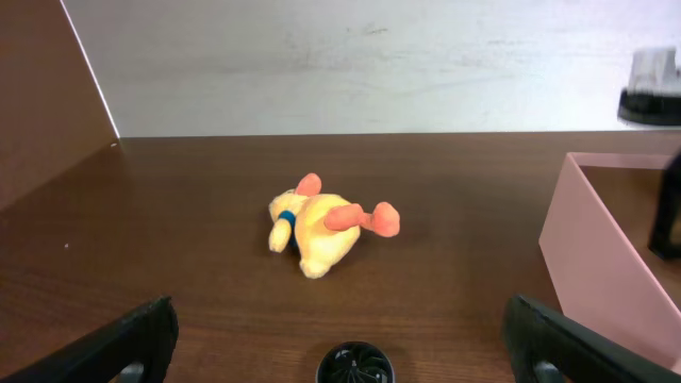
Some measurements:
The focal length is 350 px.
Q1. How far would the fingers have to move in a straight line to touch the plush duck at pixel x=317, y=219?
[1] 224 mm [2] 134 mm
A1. 1

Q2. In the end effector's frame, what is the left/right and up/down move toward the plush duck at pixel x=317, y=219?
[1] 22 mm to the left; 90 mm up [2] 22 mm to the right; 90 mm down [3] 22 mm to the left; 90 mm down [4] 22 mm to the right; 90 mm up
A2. 3

